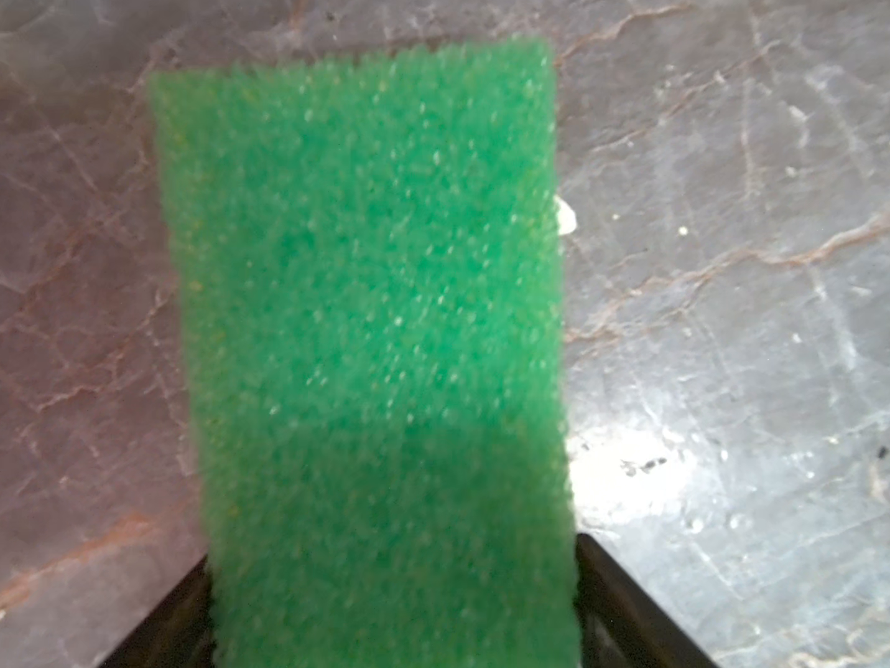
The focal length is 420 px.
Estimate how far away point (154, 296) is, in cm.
9.3
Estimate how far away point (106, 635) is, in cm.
10.0
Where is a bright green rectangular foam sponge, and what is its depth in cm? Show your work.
Position in the image: (359, 185)
Endpoints: (190, 401), (560, 367)
Apparent size = √((560 - 190)² + (401 - 367)²) = 372 px
True size ≈ 8.2 cm
Distance from the camera = focal length · true size / apparent size = 420 · 8.2 / 372 = 9.3 cm
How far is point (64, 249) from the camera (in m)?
0.09
